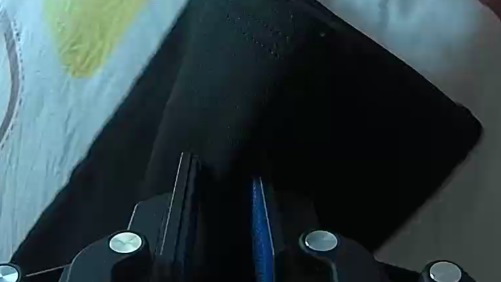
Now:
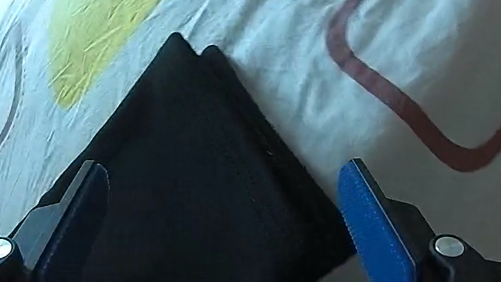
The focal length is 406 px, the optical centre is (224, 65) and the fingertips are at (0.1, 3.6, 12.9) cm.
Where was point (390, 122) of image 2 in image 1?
[480, 13]
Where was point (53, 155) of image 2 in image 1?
[75, 131]
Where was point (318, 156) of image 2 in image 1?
[416, 57]
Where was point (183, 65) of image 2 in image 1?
out of view
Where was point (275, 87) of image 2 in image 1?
[350, 0]
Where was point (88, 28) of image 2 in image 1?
out of view
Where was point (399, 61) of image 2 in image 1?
out of view
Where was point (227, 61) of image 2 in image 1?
out of view
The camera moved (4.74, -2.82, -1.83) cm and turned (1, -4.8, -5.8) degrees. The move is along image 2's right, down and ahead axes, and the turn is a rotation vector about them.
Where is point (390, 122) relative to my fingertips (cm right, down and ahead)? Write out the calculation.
In image 1: (480, 13)
Lens distortion: too large to triangulate
Estimated depth ≈ 14.0 cm
Right of the camera ≈ 6.1 cm
Down from the camera ≈ 2.1 cm
Offset = (right, down, depth) - fingertips = (6.1, 2.1, 14.0) - (0.1, 3.6, 12.9) = (6.0, -1.5, 1.1) cm
Is that point where the fingertips would close? no
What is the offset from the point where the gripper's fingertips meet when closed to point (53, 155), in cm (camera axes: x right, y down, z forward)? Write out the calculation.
In image 1: (75, 131)
Lens distortion: too large to triangulate
Estimated depth ≈ 28.3 cm
Right of the camera ≈ -13.0 cm
Down from the camera ≈ 6.8 cm
Offset = (right, down, depth) - fingertips = (-13.0, 6.8, 28.3) - (0.1, 3.6, 12.9) = (-13.1, 3.2, 15.4) cm
Is that point where the fingertips would close? no
